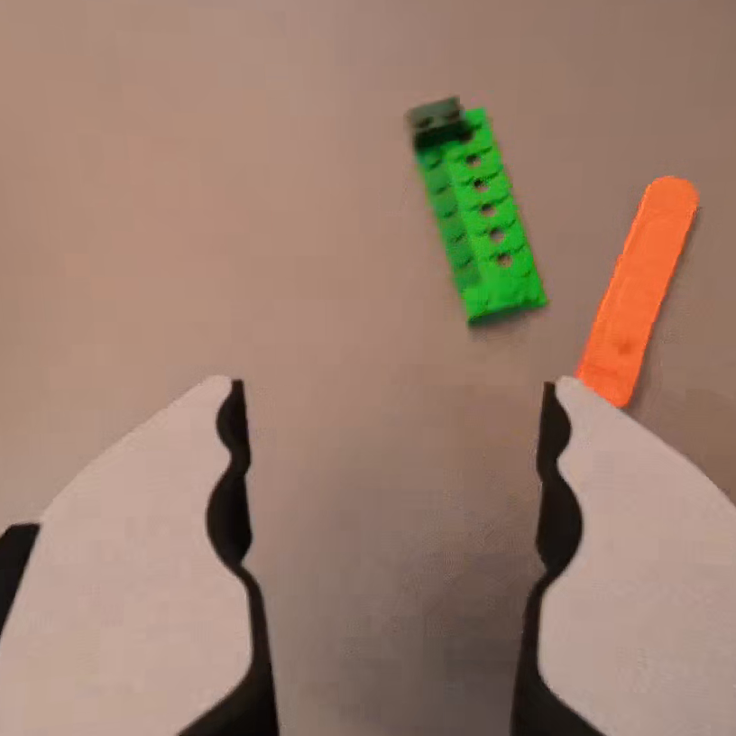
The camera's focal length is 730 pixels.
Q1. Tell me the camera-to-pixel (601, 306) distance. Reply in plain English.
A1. I'd say 0.209 m.

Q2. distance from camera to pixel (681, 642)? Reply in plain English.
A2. Close to 0.073 m.

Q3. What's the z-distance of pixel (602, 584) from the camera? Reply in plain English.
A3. 0.081 m from the camera.

